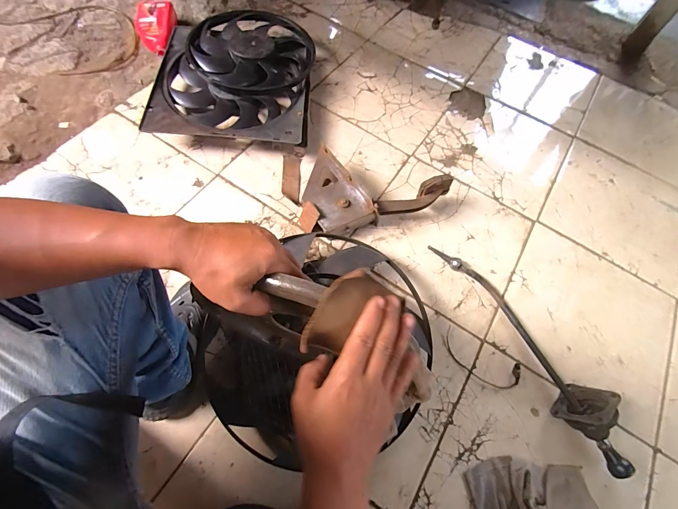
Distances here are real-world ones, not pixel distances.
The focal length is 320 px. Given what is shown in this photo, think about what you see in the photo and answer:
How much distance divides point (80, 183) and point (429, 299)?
68.5 centimetres

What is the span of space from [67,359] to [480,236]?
0.86 meters

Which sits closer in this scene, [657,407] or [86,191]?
[86,191]

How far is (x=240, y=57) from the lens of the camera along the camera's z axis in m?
0.92

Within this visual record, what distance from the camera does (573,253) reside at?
0.84 metres

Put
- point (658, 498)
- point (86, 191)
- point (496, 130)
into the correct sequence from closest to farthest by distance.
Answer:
point (86, 191) < point (658, 498) < point (496, 130)

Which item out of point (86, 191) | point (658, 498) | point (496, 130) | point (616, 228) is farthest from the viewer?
point (496, 130)

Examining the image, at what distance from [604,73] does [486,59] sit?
0.41 meters

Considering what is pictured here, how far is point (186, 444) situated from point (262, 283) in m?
0.49

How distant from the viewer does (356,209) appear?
78.4 centimetres

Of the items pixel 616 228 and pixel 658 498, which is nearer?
pixel 658 498

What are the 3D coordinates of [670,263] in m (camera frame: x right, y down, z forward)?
(0.855, 0.023, 0.834)

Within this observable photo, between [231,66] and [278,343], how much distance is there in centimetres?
81.4

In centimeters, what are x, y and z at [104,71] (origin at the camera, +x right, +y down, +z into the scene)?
(-68.8, -53.9, 94.8)

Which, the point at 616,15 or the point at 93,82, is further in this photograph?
the point at 616,15

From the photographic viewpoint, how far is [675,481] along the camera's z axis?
2.101ft

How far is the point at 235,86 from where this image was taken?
883 mm

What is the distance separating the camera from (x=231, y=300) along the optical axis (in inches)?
11.73

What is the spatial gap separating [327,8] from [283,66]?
1.395 feet

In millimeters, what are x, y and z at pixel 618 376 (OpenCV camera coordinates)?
(619, 271, 714)

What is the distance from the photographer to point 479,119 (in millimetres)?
1032

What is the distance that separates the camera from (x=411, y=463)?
0.64 meters

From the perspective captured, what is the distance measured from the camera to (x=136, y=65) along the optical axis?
97.4 centimetres
